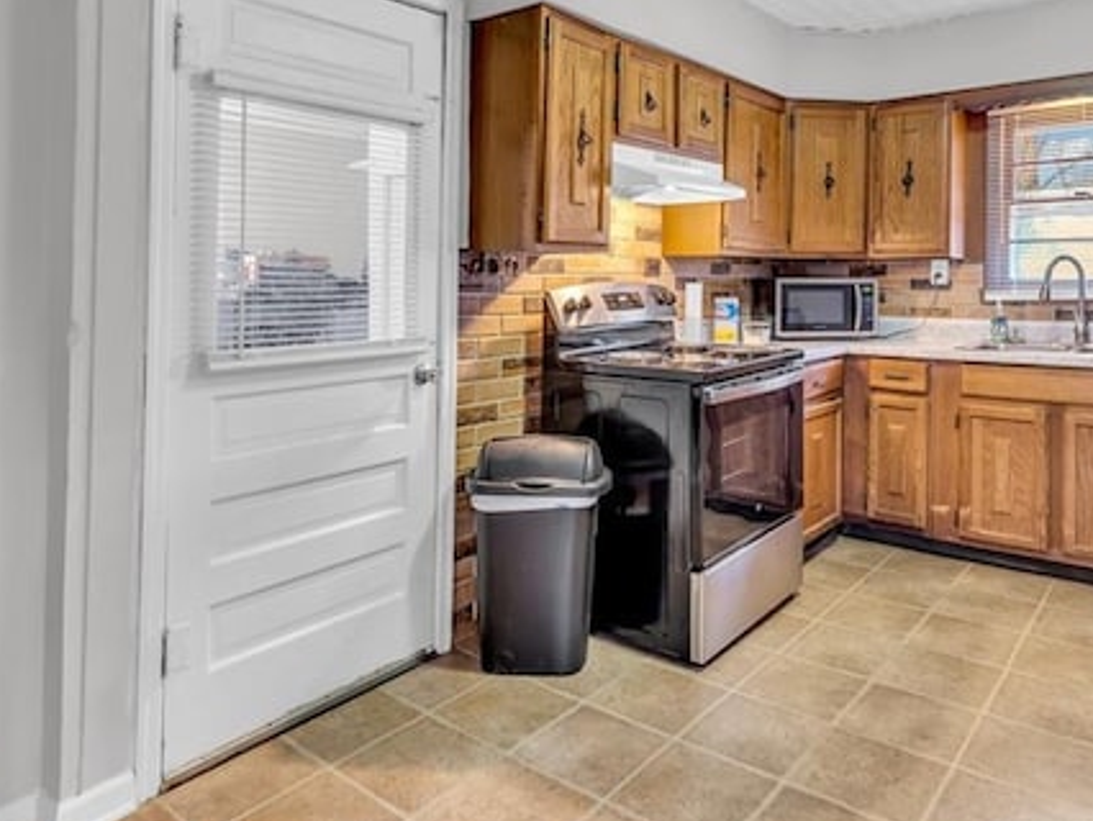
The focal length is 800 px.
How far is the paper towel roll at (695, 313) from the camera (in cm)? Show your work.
Edge pixels: (693, 280), (693, 345)
Physical size ≈ 31.1 cm
Size in the image = 345 − 280 = 65 px
Depth = focal length × physical size ÷ size in the image = 800 × 31.1 ÷ 65 = 382.8 cm
